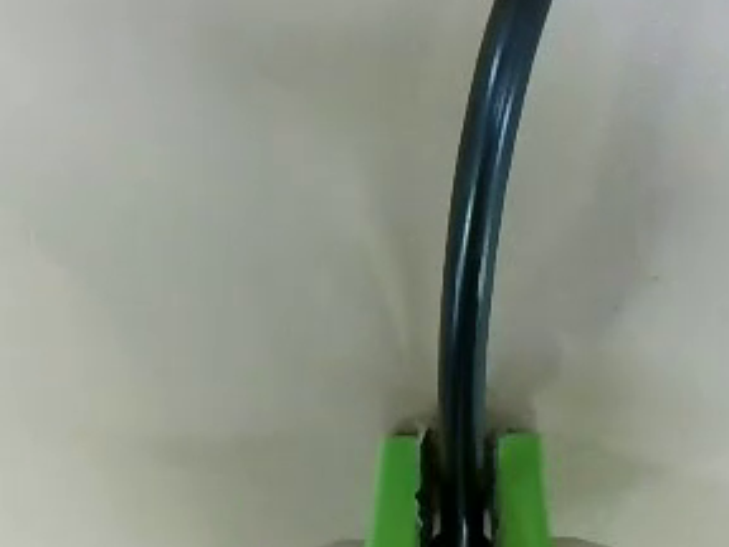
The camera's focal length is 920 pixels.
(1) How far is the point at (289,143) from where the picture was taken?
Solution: I'd say 137 mm.
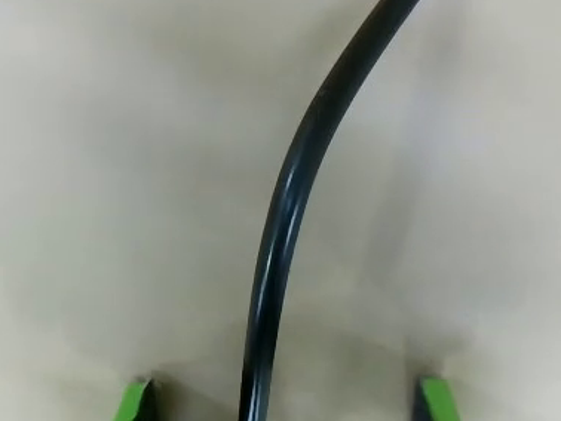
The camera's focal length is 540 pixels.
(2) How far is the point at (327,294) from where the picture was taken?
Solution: I'd say 136 mm.
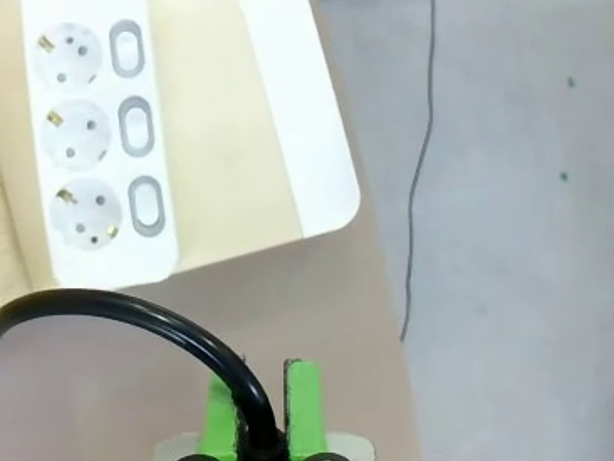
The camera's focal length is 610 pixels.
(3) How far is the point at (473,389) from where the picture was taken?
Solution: I'd say 1450 mm.
